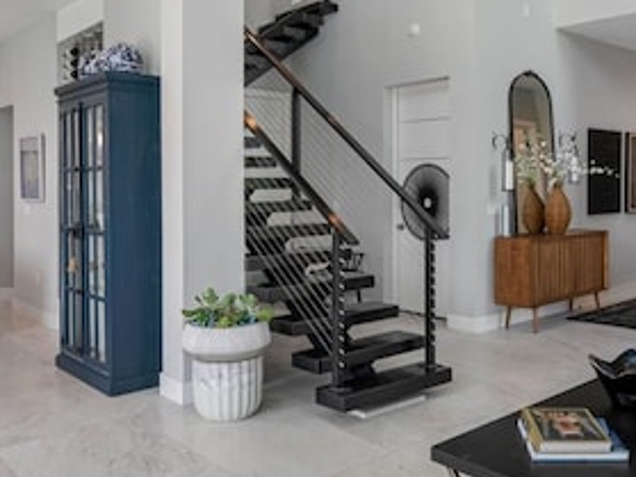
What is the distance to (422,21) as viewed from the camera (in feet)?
20.8

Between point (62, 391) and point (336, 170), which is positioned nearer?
point (62, 391)

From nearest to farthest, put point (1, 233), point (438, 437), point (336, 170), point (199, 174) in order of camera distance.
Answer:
1. point (438, 437)
2. point (199, 174)
3. point (336, 170)
4. point (1, 233)

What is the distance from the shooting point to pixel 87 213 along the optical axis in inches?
193

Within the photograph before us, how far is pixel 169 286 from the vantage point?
452 centimetres

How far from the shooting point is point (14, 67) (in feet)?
25.0

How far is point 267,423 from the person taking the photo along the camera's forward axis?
13.2 feet

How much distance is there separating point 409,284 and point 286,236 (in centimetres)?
210

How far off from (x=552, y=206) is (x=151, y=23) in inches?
149

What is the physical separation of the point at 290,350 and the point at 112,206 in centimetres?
196

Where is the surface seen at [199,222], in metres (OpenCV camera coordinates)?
(-0.71, -0.11, 4.38)

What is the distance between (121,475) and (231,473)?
500 mm

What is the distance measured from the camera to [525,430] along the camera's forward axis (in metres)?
2.33

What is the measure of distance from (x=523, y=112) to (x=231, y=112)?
3.21m

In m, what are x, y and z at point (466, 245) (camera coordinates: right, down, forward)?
(1.36, 0.05, 6.09)

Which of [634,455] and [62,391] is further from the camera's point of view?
[62,391]

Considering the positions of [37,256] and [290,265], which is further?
[37,256]

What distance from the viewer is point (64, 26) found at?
640 cm

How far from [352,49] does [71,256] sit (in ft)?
11.8

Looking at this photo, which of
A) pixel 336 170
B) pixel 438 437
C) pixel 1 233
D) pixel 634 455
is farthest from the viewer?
pixel 1 233

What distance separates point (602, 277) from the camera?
658 centimetres

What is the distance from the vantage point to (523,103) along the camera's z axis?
6.37 m

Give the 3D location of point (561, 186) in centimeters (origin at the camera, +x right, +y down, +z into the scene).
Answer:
(238, -51, 638)
